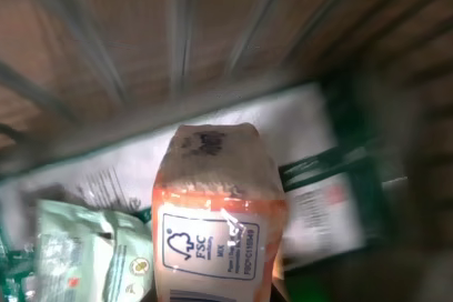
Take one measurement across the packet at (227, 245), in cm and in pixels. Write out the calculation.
True span ≈ 2.2 cm
Edge pixels: (154, 245), (278, 245)
Apparent span = 278 − 154 = 124 px
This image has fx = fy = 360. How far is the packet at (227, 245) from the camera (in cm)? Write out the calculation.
Depth = focal length × true span / apparent span = 360 × 2.2 / 124 = 6.4 cm
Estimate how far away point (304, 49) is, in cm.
22.6
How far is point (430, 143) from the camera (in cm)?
27.5
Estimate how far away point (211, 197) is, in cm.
6.1
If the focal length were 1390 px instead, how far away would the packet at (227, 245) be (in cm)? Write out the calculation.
Depth = focal length × true span / apparent span = 1390 × 2.2 / 124 = 24.7 cm
